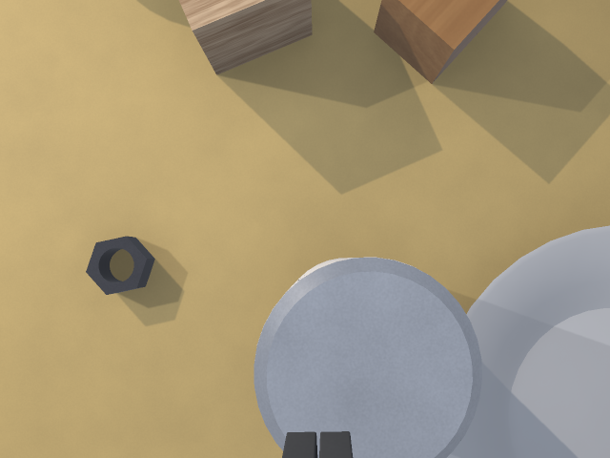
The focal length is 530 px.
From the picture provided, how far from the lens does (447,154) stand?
27.4 cm

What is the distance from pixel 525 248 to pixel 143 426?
214mm

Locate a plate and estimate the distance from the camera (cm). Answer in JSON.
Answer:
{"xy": [608, 350], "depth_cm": 26.2}

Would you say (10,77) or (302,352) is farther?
(10,77)

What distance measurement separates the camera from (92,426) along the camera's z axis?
270 millimetres

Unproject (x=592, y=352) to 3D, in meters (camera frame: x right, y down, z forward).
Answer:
(0.146, 0.063, 0.262)

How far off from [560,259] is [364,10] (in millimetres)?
162

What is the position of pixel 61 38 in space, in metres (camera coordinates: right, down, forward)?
(-0.125, -0.098, 0.282)

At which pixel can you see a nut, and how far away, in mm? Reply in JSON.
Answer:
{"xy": [104, 260], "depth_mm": 267}

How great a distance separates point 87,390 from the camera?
27.1 cm

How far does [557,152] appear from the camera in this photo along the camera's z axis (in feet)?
0.894

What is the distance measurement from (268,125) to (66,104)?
0.341 ft

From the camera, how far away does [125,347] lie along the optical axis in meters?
0.272

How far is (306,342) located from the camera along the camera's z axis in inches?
5.88

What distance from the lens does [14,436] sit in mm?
271

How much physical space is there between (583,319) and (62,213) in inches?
10.63

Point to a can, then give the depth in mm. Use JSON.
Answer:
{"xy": [370, 360], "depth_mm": 149}

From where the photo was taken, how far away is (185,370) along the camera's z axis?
271mm
